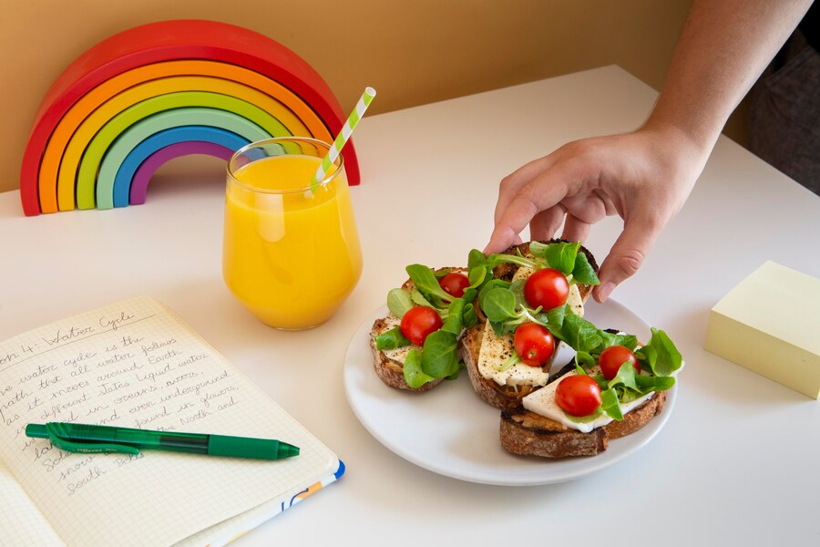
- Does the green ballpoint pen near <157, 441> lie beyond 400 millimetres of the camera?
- yes
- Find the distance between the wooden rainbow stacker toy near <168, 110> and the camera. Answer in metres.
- Approximately 0.92 metres.
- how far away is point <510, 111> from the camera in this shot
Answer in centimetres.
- It's roughly 109 centimetres from the lens.
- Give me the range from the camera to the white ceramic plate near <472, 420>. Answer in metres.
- Roughly 0.72 metres.
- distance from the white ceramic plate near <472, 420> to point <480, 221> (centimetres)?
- I get 24 centimetres.
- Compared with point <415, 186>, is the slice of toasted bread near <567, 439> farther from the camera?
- no
